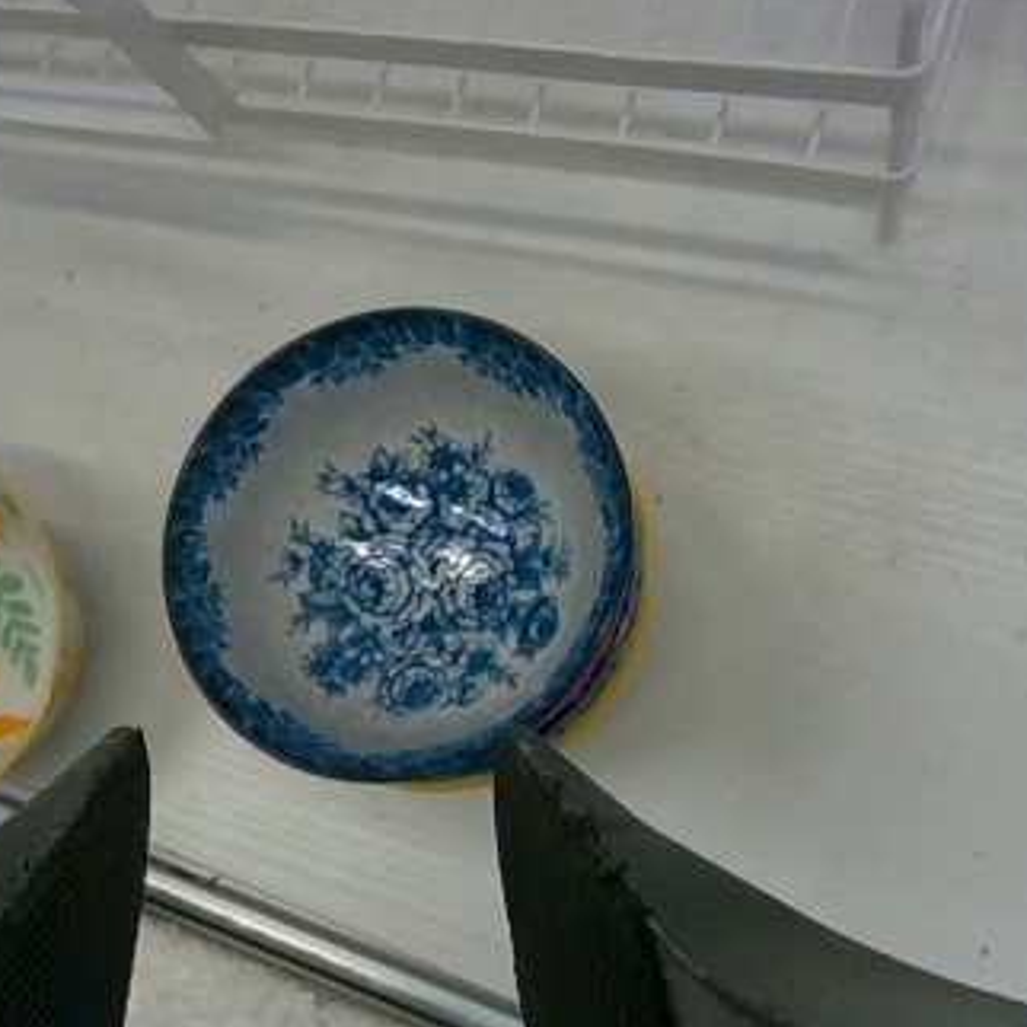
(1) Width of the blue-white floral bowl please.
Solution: 11.8 centimetres
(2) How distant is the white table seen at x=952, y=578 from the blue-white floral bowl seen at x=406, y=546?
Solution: 15.1 centimetres
